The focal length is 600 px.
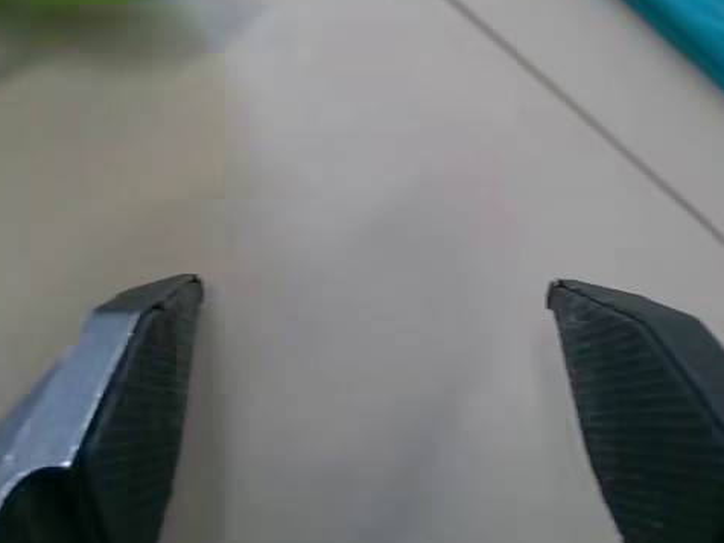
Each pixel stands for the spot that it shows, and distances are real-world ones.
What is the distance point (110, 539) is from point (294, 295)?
2.46 inches

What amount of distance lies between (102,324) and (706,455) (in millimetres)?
69

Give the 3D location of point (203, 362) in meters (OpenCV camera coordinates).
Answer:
(-0.028, 0.016, 0.102)

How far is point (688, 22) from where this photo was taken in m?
0.25

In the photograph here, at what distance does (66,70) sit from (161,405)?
76 millimetres

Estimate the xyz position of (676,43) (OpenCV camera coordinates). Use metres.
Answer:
(0.131, -0.096, 0.260)

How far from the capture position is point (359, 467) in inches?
4.18

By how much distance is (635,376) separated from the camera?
7.8 centimetres

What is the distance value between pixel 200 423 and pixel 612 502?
6.3 cm

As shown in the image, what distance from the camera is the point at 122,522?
0.06 meters

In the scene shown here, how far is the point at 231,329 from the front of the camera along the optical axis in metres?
0.11

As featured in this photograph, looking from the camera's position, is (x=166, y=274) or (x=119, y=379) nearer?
(x=119, y=379)

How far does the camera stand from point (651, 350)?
7.5 centimetres

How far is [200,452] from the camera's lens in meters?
0.10

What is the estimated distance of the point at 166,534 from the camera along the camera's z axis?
0.283ft

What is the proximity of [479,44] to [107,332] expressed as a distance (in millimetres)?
161

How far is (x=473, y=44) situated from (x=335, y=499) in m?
0.15

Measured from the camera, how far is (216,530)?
0.298 feet

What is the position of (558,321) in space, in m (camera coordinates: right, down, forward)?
(0.033, 0.009, 0.104)

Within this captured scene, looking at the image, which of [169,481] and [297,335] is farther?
[297,335]

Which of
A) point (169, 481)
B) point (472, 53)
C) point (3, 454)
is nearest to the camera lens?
point (3, 454)

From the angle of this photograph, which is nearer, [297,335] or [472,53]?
[297,335]

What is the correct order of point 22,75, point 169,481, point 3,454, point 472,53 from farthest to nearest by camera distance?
1. point 472,53
2. point 22,75
3. point 169,481
4. point 3,454
